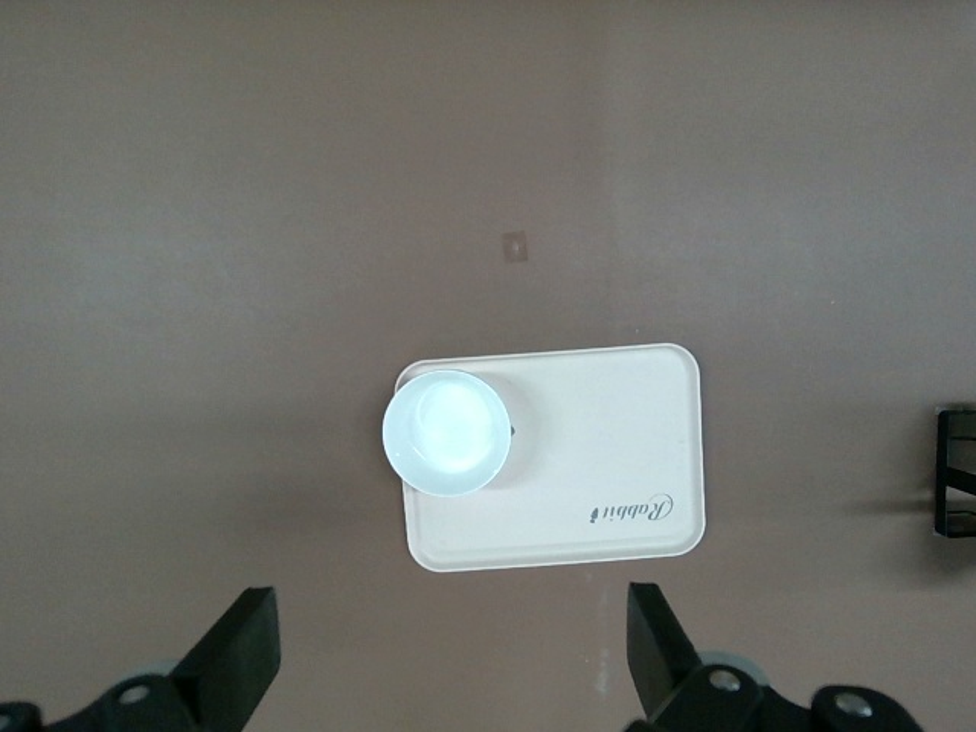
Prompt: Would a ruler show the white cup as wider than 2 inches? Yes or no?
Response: yes

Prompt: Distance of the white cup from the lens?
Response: 23 inches, roughly.

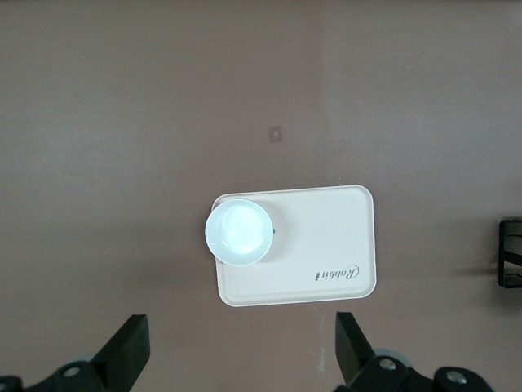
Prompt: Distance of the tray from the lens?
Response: 24 inches, roughly.

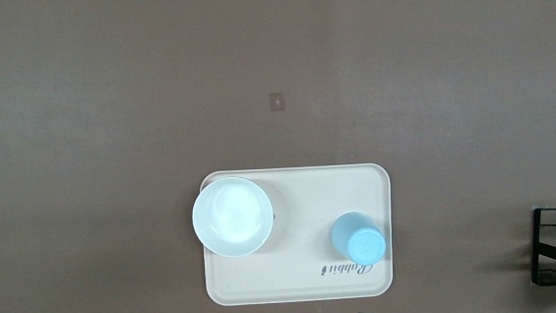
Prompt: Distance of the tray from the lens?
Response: 25 inches, roughly.

